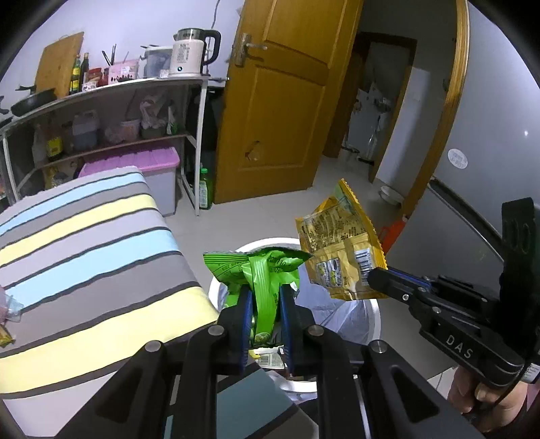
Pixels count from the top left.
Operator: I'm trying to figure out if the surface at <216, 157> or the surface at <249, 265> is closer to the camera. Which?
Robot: surface at <249, 265>
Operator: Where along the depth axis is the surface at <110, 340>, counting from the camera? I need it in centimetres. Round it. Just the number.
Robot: 13
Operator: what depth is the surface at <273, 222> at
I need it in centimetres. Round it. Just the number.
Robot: 119
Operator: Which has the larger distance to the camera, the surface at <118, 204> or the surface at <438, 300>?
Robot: surface at <118, 204>
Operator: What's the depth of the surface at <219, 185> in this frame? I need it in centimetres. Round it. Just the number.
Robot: 112
